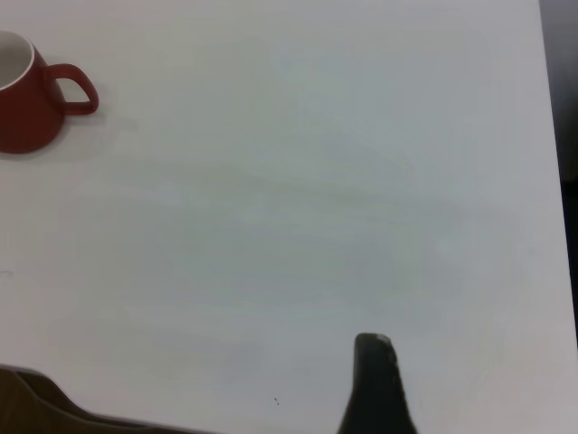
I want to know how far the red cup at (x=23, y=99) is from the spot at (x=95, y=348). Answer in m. 0.224 metres
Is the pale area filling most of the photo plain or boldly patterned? It is mostly plain, with no bold pattern.
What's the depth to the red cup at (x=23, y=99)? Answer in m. 0.483 metres
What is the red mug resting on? The red mug is resting on a white tabletop.
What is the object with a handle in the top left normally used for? Holding drinks
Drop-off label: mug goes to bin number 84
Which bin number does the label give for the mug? The label gives bin number 84.
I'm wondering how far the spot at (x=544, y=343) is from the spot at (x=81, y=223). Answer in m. 0.424 metres
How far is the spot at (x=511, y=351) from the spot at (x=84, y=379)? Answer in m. 0.356 metres
